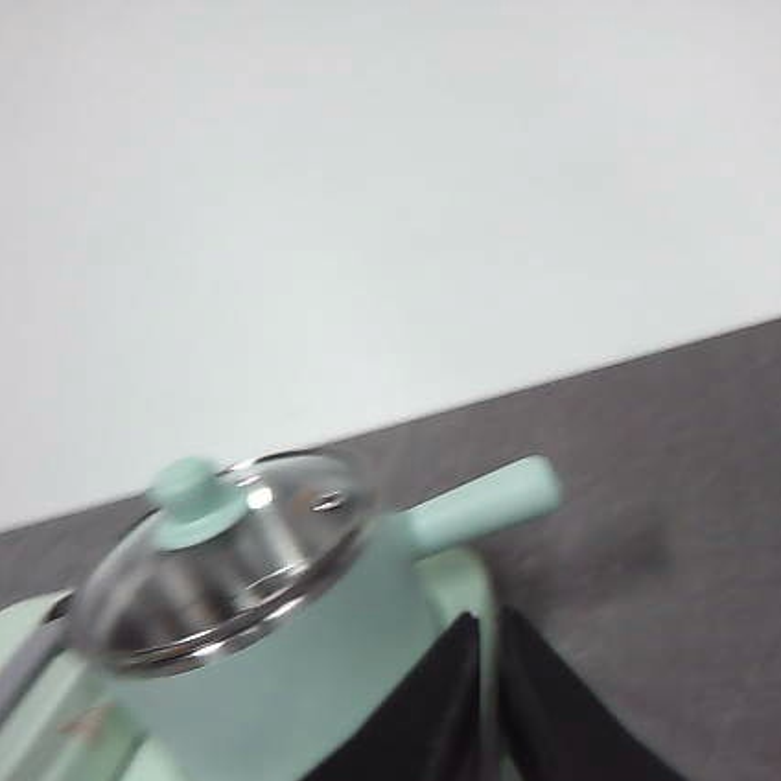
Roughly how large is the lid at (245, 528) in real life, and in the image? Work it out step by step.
Physical size ≈ 15.0 cm
Endpoints: (80, 651), (342, 457)
Apparent size = √((342 - 80)² + (651 - 457)²) = 326 px
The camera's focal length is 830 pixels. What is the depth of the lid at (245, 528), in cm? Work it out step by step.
Depth = focal length × physical size / apparent size = 830 × 15.0 / 326 = 38.2 cm
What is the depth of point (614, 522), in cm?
55.9
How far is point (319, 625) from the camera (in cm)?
35.3
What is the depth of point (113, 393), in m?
0.87
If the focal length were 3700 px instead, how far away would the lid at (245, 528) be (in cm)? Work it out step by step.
Depth = focal length × physical size / apparent size = 3700 × 15.0 / 326 = 170.2 cm
